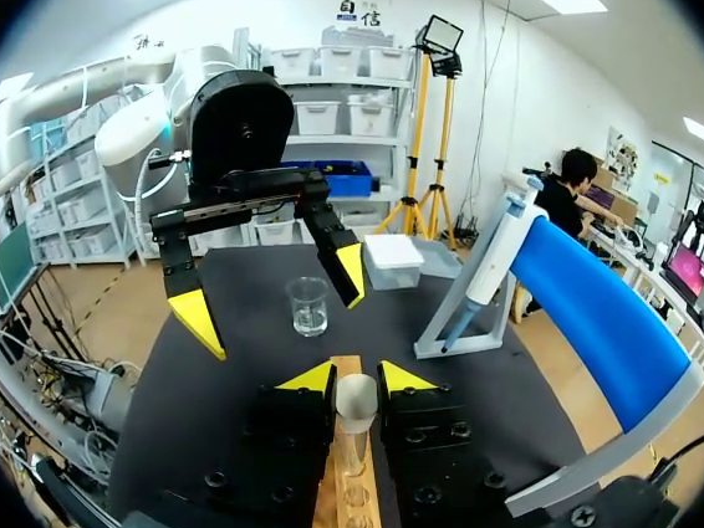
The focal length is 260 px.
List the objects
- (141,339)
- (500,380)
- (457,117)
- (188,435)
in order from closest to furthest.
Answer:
(188,435) → (500,380) → (141,339) → (457,117)

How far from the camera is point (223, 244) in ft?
6.096

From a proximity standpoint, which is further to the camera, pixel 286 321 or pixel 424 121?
pixel 424 121

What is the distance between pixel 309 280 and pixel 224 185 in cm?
28.2

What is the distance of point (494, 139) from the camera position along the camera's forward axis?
2.111m

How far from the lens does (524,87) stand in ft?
5.893

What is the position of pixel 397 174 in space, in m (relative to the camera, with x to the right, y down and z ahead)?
(0.366, -0.731, 2.035)

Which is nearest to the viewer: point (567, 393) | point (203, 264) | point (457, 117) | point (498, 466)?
point (498, 466)

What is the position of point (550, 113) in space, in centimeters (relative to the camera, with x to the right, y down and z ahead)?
(218.9, -170.5, 193.0)

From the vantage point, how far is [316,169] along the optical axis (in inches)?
7.78

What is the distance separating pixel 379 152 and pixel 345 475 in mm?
2326

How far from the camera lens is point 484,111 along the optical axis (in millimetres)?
1950

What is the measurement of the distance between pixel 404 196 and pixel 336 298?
5.136ft

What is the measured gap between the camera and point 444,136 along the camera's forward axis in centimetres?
171.6

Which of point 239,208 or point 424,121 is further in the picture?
point 424,121

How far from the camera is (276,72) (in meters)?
1.364

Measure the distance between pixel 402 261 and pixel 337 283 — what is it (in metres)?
0.363

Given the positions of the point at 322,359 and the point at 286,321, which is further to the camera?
the point at 286,321

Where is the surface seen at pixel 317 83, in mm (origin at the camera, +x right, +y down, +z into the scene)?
(-251, -1286, 1543)

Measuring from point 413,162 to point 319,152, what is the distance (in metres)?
0.920

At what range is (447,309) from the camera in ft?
1.140

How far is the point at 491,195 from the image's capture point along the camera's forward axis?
7.971ft

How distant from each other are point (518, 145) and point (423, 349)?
276.5cm
